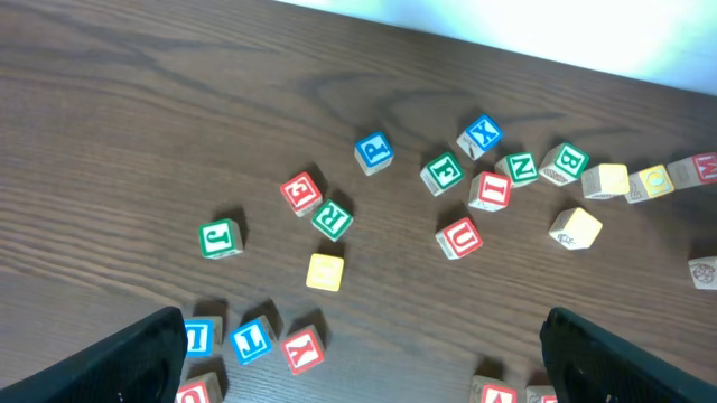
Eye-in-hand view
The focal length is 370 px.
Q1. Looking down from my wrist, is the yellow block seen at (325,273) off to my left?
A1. yep

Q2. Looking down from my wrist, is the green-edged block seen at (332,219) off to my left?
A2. yep

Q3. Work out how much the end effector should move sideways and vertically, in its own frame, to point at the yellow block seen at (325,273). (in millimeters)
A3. Aligning the claw with the yellow block seen at (325,273) in the end effector's frame takes 33 millimeters left and 134 millimeters down.

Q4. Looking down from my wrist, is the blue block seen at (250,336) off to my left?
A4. yep

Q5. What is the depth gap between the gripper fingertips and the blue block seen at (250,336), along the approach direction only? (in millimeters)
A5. Approx. 164 millimeters.

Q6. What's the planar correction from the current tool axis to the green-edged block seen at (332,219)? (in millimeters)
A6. It's 27 millimeters left and 94 millimeters down in the gripper's frame.

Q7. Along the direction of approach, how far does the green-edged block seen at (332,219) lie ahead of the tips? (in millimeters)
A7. Something like 230 millimeters.

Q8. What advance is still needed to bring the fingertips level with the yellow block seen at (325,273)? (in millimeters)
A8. Around 199 millimeters forward.

